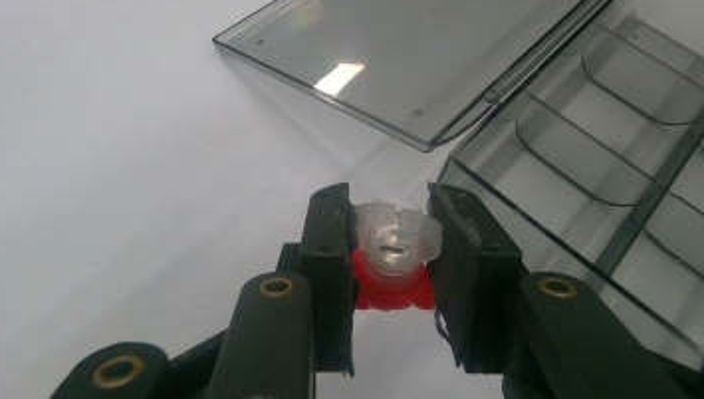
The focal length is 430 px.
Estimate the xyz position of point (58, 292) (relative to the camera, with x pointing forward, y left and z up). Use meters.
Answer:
(0.145, 0.101, -0.032)

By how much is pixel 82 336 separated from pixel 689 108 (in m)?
0.272

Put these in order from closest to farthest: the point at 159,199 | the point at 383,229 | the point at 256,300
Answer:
1. the point at 256,300
2. the point at 383,229
3. the point at 159,199

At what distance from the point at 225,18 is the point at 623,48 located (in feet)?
0.662

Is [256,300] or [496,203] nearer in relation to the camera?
[256,300]

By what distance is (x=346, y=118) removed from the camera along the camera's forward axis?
7.50 inches

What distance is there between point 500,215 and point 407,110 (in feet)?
0.205

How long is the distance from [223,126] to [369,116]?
0.208ft

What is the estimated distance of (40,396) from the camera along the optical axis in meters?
0.130

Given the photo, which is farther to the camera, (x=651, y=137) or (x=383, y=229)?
(x=651, y=137)

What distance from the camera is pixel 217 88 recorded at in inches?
7.59

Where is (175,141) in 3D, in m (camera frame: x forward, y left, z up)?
(0.178, 0.073, 0.024)

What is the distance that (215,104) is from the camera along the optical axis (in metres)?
0.189

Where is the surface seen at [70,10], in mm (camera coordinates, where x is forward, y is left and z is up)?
(209, 137, 91)

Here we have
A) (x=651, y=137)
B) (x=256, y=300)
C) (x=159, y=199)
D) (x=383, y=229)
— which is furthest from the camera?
(x=651, y=137)

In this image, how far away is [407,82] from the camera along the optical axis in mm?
203

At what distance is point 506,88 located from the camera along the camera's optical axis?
142 mm

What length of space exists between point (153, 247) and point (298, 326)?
114mm

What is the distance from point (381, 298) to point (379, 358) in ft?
0.198

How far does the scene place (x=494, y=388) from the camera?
142 millimetres

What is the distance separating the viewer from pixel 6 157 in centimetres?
16.8

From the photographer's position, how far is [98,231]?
15.7 centimetres

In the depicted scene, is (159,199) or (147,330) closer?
(147,330)
